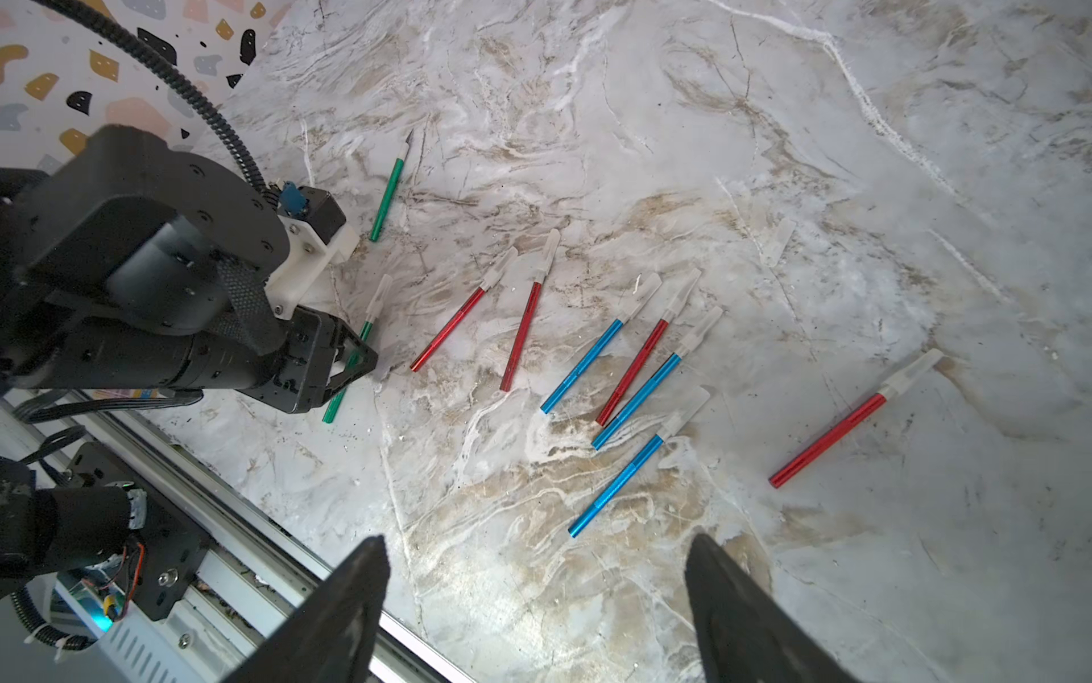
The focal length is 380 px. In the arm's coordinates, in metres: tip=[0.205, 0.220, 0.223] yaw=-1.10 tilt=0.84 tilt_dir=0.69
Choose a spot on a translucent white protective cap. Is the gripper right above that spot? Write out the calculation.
Translucent white protective cap: pixel (635, 302)
Where the gripper would land: (604, 513)
Offset right in the picture: about 0.034 m
Offset up in the picture: about 0.152 m
Picture right, in the arm's axes = (cos(yaw), sin(yaw)) = (cos(-1.10), sin(-1.10)) = (0.454, -0.891)
Picture up, in the arm's axes = (-sin(yaw), cos(yaw)) = (0.891, 0.454)
Move = offset right * picture right + offset up * picture up = 0.034 * (0.454, -0.891) + 0.152 * (0.891, 0.454) = (0.151, 0.039) m
Target = tip + move = (0.205, 0.220) + (0.151, 0.039) = (0.356, 0.259) m
Distance to move = sqrt(0.151^2 + 0.039^2) = 0.156 m
Lined up (within 0.02 m)? 0.156 >= 0.02, so no
